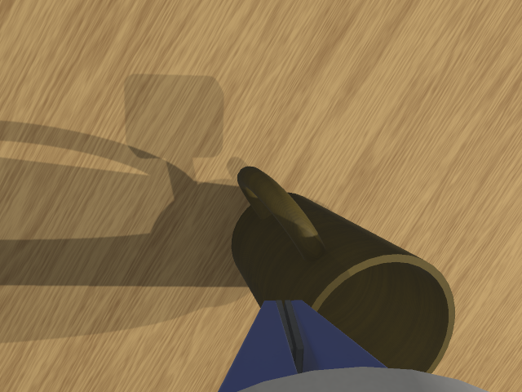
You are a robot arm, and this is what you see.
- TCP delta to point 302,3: 2.4 cm to the right, then 12.1 cm up, then 12.2 cm forward
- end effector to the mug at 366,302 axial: 5.8 cm
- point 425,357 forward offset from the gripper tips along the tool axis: 1.7 cm
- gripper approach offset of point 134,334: 8.6 cm
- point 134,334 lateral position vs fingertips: 8.0 cm to the left
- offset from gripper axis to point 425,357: 6.4 cm to the right, then 3.4 cm down
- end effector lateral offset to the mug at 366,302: 5.5 cm to the right
